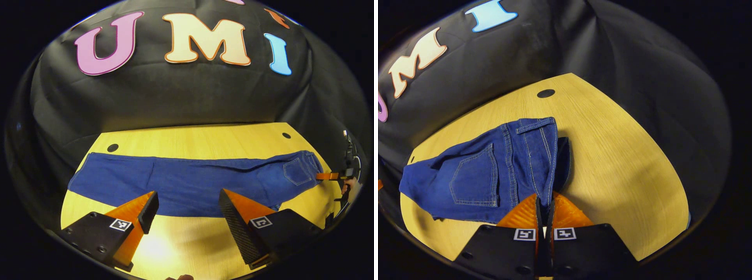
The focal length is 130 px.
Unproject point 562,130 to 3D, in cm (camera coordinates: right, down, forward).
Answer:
(-0.3, -1.7, 20.7)

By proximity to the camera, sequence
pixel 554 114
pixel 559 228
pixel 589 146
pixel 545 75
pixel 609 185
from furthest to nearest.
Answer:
pixel 545 75 → pixel 554 114 → pixel 589 146 → pixel 609 185 → pixel 559 228

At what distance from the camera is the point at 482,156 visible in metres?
0.172

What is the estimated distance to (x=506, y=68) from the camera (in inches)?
11.55

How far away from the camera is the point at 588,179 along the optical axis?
143 millimetres

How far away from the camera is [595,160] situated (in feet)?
0.522

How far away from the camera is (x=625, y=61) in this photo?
1.242ft

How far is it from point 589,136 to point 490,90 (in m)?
0.359

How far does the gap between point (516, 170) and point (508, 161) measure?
0.022m

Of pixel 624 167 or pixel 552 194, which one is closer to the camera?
pixel 552 194

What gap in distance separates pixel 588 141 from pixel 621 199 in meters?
0.103

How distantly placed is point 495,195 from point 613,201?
0.145m

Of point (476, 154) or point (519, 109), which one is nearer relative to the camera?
point (476, 154)

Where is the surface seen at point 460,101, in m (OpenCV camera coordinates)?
(-0.355, -0.158, 0.298)

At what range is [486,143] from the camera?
0.585 ft

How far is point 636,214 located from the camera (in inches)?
3.94

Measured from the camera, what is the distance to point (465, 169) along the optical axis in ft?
0.518

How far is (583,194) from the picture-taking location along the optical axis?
13.1 cm

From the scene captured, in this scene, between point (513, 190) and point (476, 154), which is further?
point (476, 154)

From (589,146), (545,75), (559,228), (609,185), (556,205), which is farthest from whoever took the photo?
(545,75)

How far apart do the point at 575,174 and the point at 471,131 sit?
0.292m

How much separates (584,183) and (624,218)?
2.86 inches

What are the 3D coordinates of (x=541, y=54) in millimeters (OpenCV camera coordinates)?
(-60, -307, 301)
